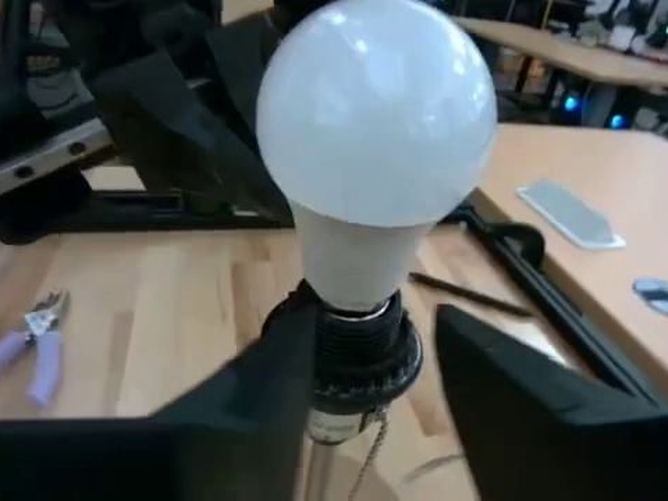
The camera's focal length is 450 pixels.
As far as I can tell, pixel <233, 382> is 6.8 cm from the camera.
As far as I can tell, pixel <112, 309> is 42.8 cm from the camera.
As far as I can tell, the socket at <362, 354> is 13.5 cm from the camera.
As far as I can tell, the bulb at <376, 117> is 8.8 cm from the camera.
As far as I can tell, pixel <446, 340> is 9.8 cm from the camera.
As far as I can tell, pixel <202, 320> is 42.9 cm from the camera.
For pixel <184, 245> versus pixel <125, 439>, closer to the camera is pixel <125, 439>.
Looking through the camera, pixel <585, 46> is about 284.3 cm away.
